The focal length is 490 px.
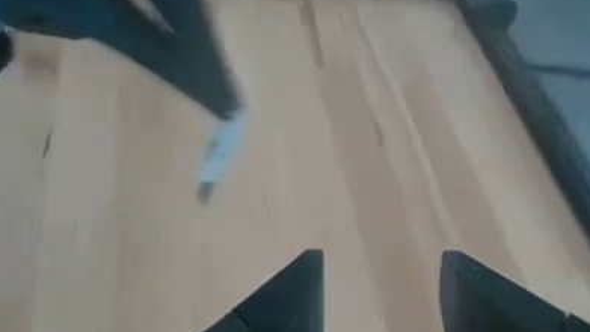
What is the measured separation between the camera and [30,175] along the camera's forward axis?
1.202ft

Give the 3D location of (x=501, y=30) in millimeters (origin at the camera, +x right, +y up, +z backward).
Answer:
(280, 183, -654)

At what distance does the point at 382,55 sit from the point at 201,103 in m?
0.415

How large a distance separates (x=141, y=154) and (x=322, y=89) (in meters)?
0.196

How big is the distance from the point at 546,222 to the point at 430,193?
0.126 m

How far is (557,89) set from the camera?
226.8 cm

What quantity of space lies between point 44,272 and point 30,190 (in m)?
0.067

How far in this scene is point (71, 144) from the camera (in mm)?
393

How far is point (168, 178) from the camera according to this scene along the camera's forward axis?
1.288 feet

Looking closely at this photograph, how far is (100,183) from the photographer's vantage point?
37.6cm

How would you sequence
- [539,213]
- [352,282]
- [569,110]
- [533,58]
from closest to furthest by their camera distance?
[352,282]
[539,213]
[569,110]
[533,58]

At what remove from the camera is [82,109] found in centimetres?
41.6

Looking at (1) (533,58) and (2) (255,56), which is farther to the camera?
(1) (533,58)

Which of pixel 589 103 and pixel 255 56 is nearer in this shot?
pixel 255 56

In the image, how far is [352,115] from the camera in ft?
1.614

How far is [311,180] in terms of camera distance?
1.403 ft

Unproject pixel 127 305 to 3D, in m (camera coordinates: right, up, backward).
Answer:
(-0.109, -0.092, -0.323)

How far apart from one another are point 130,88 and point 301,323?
1.335 ft

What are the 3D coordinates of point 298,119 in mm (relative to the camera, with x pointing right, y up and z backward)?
(4, 43, -469)

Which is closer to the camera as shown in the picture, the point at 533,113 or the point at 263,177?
the point at 263,177

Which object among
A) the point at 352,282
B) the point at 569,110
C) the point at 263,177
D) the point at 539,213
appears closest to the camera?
the point at 352,282

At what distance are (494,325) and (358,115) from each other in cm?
42.9

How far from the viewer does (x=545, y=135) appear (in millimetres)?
531
